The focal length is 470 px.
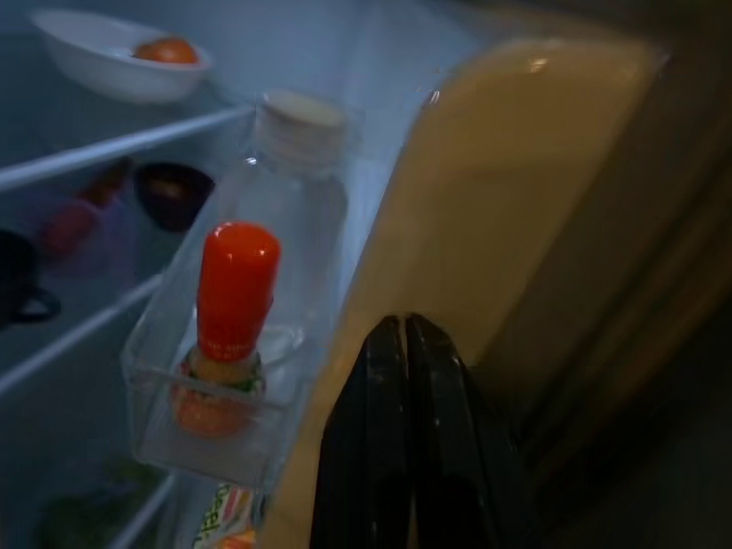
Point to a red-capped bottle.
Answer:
(228, 332)

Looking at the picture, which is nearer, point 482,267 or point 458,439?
point 458,439

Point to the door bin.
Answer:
[195,424]

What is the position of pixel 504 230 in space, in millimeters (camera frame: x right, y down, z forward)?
(27, -9, 95)

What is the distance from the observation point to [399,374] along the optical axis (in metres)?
0.082

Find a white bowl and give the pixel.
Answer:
[119,69]

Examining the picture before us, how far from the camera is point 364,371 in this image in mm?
83

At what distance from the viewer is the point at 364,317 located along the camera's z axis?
0.109 meters

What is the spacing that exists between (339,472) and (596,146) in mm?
72

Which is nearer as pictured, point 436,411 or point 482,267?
point 436,411

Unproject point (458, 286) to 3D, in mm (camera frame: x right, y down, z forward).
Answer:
(19, 3, 101)

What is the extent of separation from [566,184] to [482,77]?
0.026 metres

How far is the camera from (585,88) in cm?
8.2

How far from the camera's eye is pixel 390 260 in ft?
0.338

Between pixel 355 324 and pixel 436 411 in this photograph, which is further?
pixel 355 324

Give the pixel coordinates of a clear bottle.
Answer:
[295, 160]

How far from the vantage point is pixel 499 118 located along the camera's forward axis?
0.281 ft

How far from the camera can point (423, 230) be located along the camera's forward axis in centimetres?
9.7

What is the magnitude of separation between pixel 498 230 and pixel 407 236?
19 millimetres

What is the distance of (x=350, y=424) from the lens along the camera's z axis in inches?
2.93

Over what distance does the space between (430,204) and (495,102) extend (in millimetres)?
23
